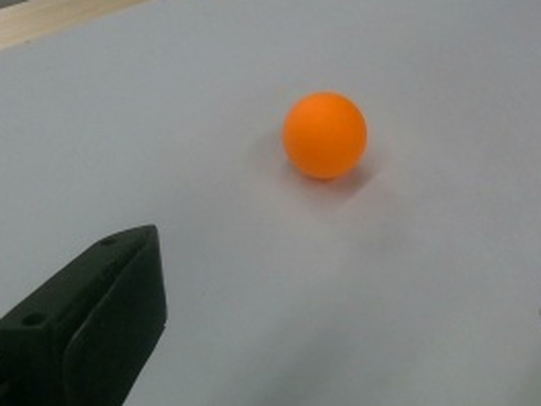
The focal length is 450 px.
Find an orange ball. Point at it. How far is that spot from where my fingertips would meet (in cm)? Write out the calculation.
Where the fingertips would meet: at (347, 247), depth ≈ 11.4 cm
Orange ball: at (326, 128), depth ≈ 19.4 cm
Ahead = object depth − fingertip depth = 19.4 − 11.4 = 8.0 cm
Right of the fingertips ≈ -0.2 cm
Down from the fingertips ≈ -4.6 cm
Distance = √(ahead² + right² + down²) = √(8.0² + (-0.2)² + (-4.6)²) = 9.2 cm
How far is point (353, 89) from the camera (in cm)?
27.0
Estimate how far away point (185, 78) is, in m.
0.27
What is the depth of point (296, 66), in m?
0.28
